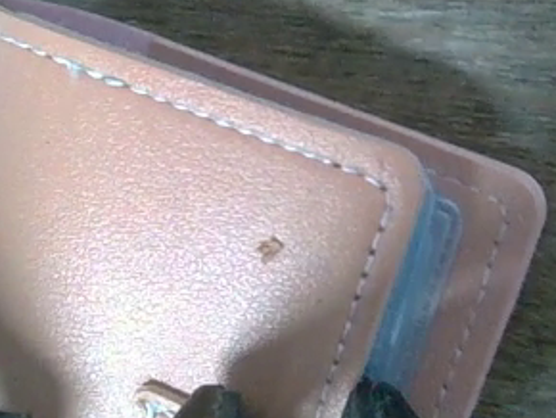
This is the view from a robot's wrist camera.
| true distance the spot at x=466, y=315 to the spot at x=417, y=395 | 1.2 cm |
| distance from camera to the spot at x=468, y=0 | 8.5 cm |
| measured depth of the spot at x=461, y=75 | 8.8 cm |
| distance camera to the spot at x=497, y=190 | 8.6 cm |
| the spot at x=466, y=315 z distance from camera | 9.0 cm |
